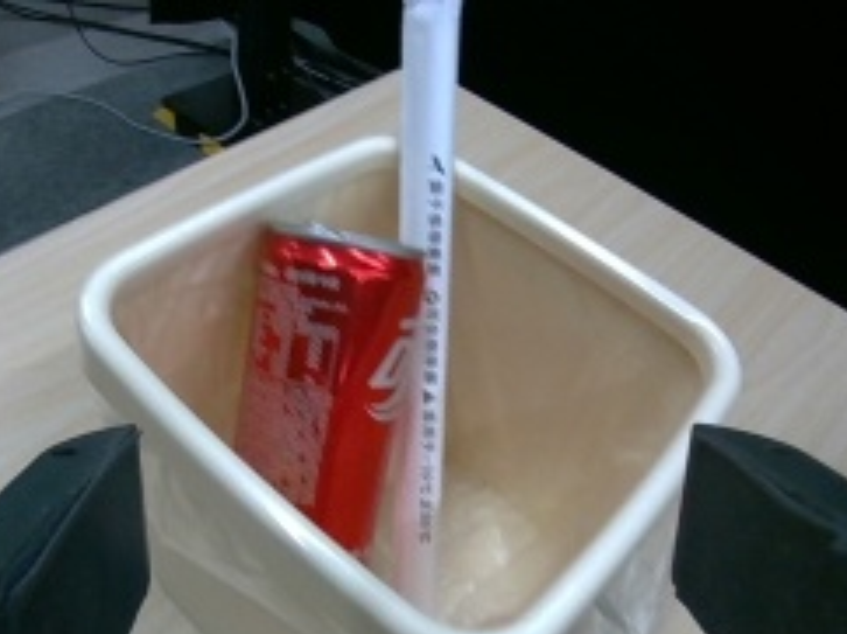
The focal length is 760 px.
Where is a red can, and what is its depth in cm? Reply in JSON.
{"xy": [337, 292], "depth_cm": 23.3}
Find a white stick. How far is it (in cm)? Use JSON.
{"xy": [421, 478], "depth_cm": 27.7}
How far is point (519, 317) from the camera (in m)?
0.292
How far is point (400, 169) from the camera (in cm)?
26.5
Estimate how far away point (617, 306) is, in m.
0.260
